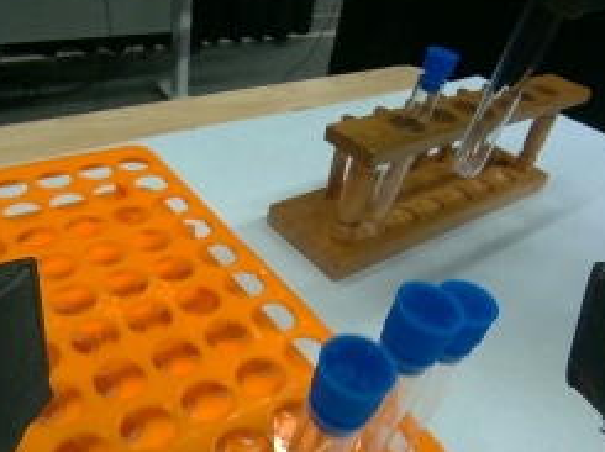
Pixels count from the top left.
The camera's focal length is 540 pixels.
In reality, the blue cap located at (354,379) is 1.4 centimetres wide.
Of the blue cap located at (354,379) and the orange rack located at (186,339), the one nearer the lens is the blue cap.
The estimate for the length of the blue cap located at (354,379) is 2.1 centimetres.
